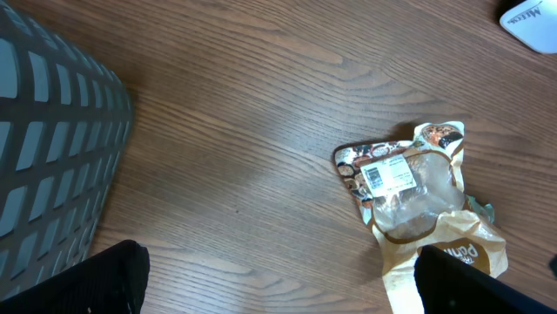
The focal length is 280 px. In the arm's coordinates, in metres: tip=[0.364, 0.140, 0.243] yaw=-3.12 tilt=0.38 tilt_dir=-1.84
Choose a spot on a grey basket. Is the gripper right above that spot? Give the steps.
Grey basket: at (66, 108)
Going straight down, the gripper lands at: (256, 166)
Gap right in the image ≈ -0.114 m
Gap up in the image ≈ 0.054 m
Image right, in the arm's axes = (cos(yaw), sin(yaw)) = (cos(-3.12), sin(-3.12)) = (-1.000, -0.022)
Image up, in the arm's axes = (-sin(yaw), cos(yaw)) = (0.022, -1.000)
Move = gap right × image right + gap up × image up = -0.114 × (-1.000, -0.022) + 0.054 × (0.022, -1.000) = (0.115, -0.051) m
Target = tip + move = (0.364, 0.140) + (0.115, -0.051) = (0.479, 0.089) m
Length of the move = √(0.115² + (-0.051)²) = 0.126 m
Lined up (within 0.02 m)? 0.126 ≥ 0.02, so no
